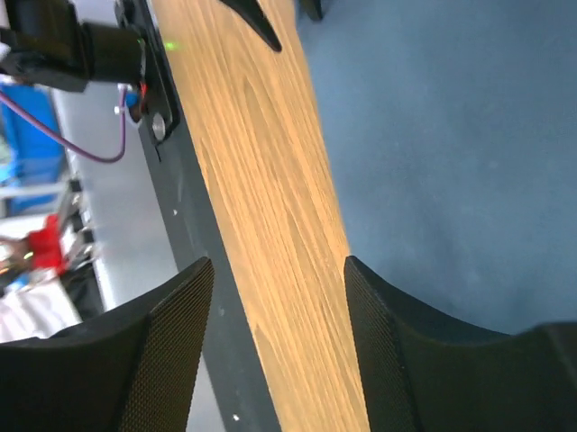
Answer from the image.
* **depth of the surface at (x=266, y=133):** 11 inches
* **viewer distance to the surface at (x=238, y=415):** 16 inches
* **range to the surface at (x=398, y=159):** 7 inches
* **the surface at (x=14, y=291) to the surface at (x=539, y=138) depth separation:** 32 inches
